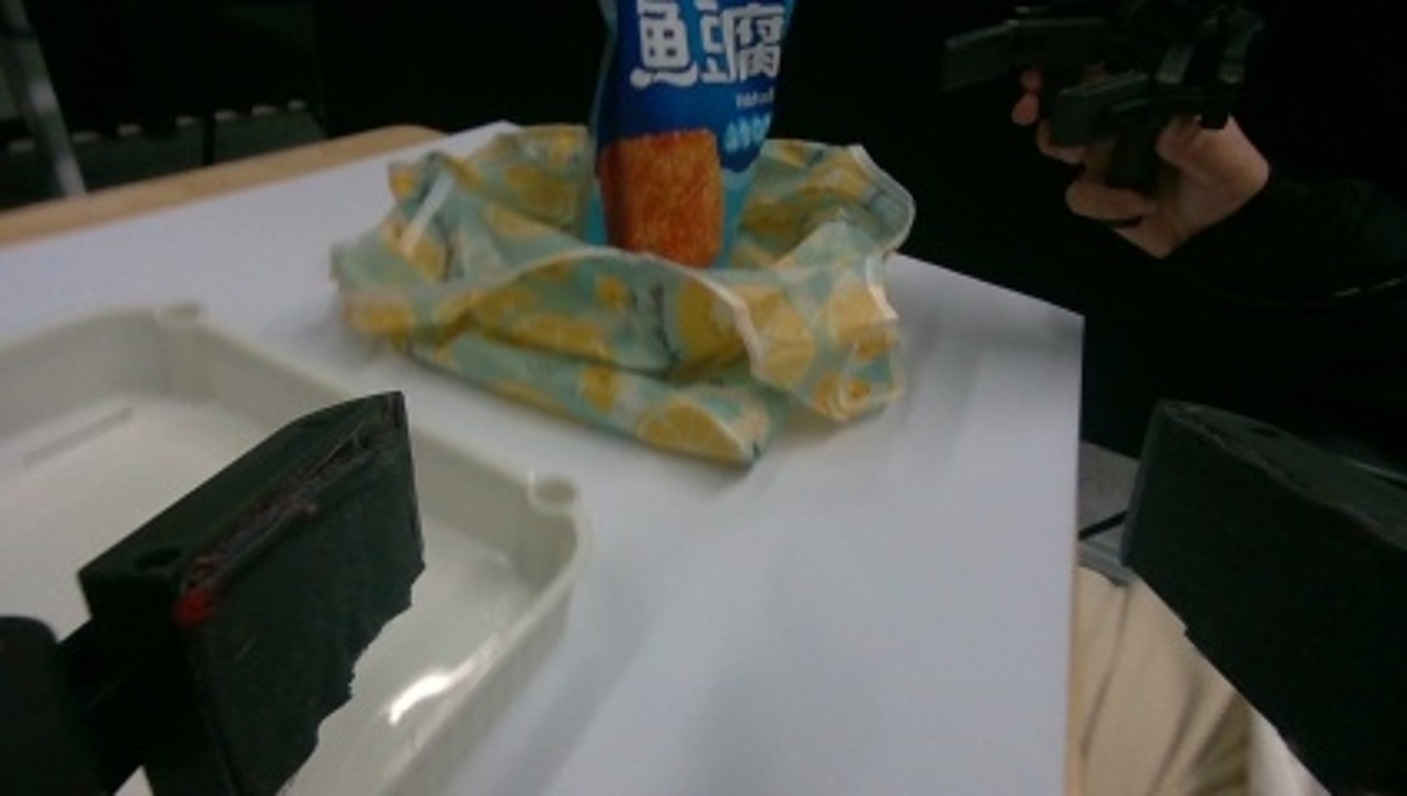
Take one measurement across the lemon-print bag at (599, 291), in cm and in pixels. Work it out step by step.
True span ≈ 23.5 cm
Edges: (331, 275), (891, 309)
Apparent span = √((891 - 331)² + (309 - 275)²) = 561 px
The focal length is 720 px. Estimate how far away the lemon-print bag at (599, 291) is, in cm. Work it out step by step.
Depth = focal length × true span / apparent span = 720 × 23.5 / 561 = 30.2 cm
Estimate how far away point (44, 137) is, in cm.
138.9
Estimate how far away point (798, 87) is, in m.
0.799
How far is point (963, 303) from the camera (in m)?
0.492
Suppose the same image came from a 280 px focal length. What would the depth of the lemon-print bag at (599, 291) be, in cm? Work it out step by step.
Depth = focal length × true span / apparent span = 280 × 23.5 / 561 = 11.7 cm
